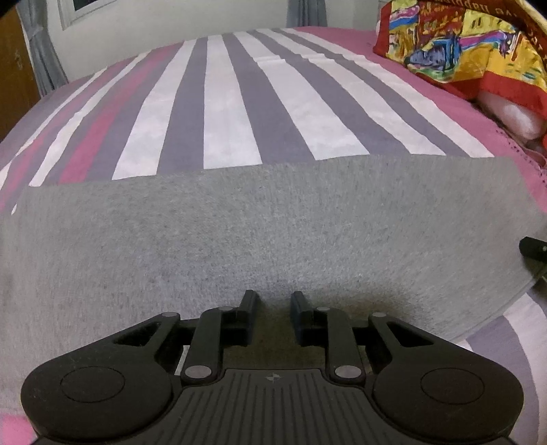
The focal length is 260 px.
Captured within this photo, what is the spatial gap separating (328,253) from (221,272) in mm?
71

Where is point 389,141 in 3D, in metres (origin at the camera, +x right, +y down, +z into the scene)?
(0.130, -0.109, 0.247)

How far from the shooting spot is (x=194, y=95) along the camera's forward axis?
1.131ft

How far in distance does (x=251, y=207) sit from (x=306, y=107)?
184 mm

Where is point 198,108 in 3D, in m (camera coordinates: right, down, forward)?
(-0.105, -0.185, 0.315)

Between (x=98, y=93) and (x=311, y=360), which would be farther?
(x=98, y=93)

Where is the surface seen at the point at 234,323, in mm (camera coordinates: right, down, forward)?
(-16, 34, 100)

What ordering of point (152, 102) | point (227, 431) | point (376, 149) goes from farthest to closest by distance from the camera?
point (152, 102), point (376, 149), point (227, 431)

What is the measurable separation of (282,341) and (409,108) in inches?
14.53

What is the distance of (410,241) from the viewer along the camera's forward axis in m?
0.172

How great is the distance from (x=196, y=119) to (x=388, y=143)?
9.30 inches

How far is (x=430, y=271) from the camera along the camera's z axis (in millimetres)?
157

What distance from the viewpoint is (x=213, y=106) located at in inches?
12.39

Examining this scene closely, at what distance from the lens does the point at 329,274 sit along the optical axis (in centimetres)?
15.9

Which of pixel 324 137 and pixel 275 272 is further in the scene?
pixel 324 137

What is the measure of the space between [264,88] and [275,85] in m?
0.019

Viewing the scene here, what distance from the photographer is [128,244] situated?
0.572 feet

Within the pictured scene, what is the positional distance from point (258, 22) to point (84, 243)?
71.59 inches

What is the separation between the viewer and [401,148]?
240mm

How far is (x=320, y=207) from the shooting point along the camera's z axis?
191mm

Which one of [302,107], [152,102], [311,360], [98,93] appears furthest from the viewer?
[98,93]

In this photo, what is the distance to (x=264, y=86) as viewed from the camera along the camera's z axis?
0.342 meters
